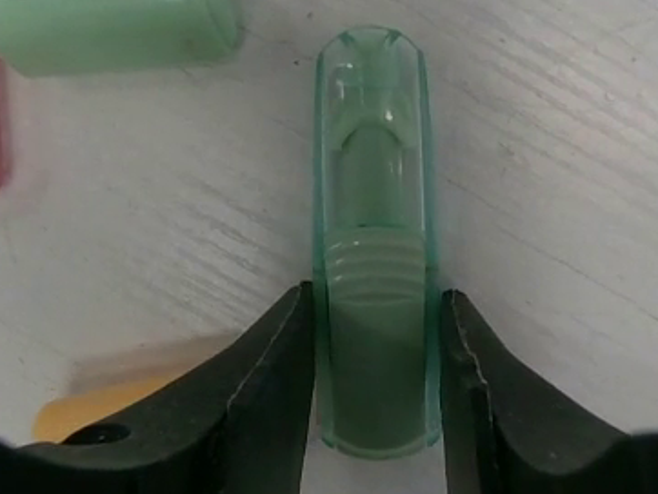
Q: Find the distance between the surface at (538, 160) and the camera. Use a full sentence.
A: The estimated depth of the surface at (538, 160) from the camera is 13.9 cm.
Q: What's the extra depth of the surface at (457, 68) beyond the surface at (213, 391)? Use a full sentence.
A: The front-to-back separation from the surface at (213, 391) back to the surface at (457, 68) is 4.4 cm.
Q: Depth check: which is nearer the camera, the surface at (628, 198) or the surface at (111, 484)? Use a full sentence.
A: Weighing the surface at (628, 198) against the surface at (111, 484) for camera distance, the nearer is the surface at (111, 484).
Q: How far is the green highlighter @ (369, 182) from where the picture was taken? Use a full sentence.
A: From the viewpoint of this photo, the green highlighter @ (369, 182) is 13.1 cm away.
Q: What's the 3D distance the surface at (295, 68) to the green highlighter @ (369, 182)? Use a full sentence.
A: The Euclidean distance from the surface at (295, 68) to the green highlighter @ (369, 182) measures 2.8 cm.
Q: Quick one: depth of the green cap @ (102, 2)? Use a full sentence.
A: The estimated depth of the green cap @ (102, 2) from the camera is 12.0 cm.
